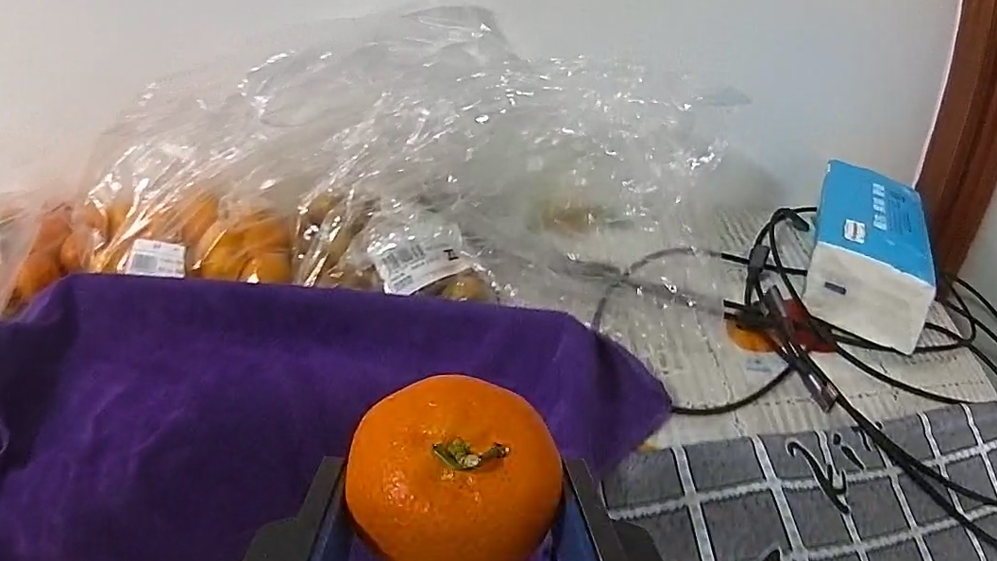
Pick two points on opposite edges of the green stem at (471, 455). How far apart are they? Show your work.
True size: about 1.1 cm
Opposite edges: (434, 451), (496, 459)
Size in the image = sqrt((496 - 434)^2 + (459 - 451)^2) = 63 px
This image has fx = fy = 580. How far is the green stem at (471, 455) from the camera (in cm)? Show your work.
Depth = focal length * true size / size in the image = 580 * 1.1 / 63 = 10.1 cm
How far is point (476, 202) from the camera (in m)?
0.339
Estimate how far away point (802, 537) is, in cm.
21.5
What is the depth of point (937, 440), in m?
0.247
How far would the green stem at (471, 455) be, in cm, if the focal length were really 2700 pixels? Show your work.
Depth = focal length * true size / size in the image = 2700 * 1.1 / 63 = 47.1 cm
